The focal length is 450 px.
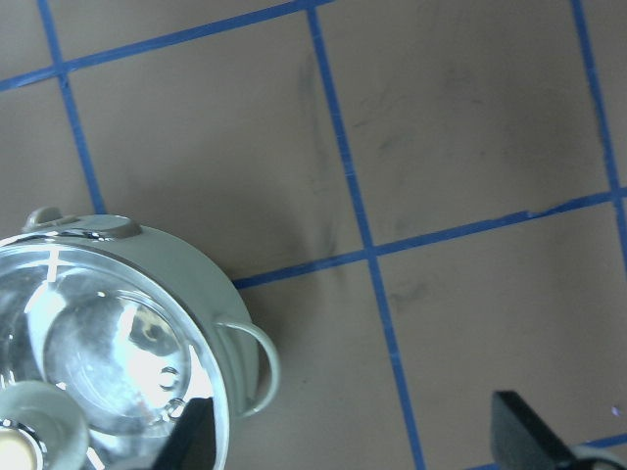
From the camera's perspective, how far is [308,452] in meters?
0.455

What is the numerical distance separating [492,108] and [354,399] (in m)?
0.309

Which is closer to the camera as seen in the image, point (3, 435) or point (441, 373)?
point (3, 435)

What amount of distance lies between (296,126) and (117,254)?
0.636 ft

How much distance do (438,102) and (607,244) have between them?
21.0 centimetres

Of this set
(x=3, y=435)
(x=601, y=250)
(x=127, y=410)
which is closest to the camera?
(x=3, y=435)

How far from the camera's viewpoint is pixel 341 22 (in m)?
0.413

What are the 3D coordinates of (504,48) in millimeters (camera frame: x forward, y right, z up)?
(413, 169, 168)

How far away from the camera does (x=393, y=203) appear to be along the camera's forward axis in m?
0.429

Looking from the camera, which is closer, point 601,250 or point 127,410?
point 127,410

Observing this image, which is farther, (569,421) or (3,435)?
(569,421)

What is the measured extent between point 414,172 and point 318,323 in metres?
0.172

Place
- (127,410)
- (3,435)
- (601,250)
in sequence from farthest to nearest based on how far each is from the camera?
(601,250) → (127,410) → (3,435)

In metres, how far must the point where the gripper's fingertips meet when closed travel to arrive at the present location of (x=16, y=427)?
0.229

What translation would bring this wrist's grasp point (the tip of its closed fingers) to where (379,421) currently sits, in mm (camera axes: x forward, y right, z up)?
(291, 49, -129)

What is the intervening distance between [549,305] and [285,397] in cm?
27.1

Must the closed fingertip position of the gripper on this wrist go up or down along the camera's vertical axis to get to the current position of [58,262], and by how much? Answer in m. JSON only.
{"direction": "up", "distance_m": 0.038}

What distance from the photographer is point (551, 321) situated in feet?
1.432

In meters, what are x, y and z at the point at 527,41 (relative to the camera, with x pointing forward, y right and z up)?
(0.412, 0.190, 0.174)

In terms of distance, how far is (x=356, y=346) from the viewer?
0.443 metres

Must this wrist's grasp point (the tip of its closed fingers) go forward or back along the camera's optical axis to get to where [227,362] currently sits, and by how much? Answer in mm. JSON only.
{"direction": "forward", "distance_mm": 186}

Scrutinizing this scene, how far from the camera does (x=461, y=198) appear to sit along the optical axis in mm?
427

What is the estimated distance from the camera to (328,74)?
0.418 metres

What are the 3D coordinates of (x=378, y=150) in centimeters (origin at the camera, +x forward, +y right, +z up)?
(42.4, 5.5, 7.7)

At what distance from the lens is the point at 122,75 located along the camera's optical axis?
42.2cm

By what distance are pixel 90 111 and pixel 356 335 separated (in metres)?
0.331

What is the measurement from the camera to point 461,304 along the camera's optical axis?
43.7cm
